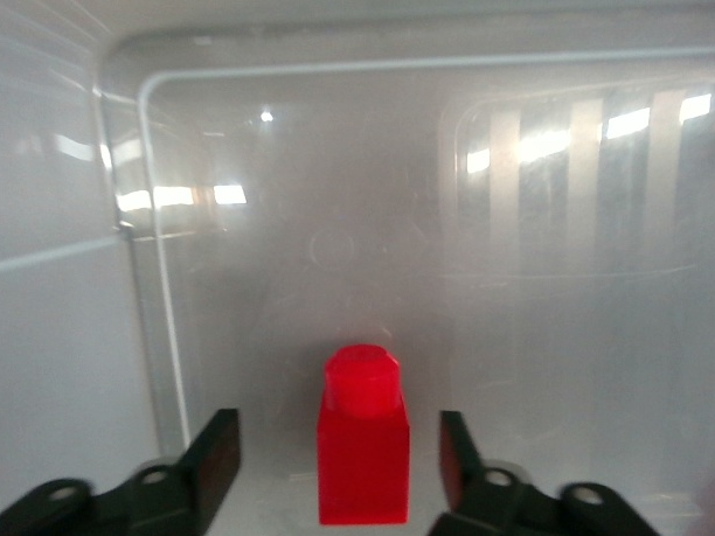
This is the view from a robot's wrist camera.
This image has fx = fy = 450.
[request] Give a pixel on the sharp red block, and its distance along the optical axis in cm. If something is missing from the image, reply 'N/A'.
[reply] x=362, y=452, 14.8 cm
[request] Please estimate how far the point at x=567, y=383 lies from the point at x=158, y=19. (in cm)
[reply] 20.7
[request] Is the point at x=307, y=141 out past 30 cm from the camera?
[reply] no
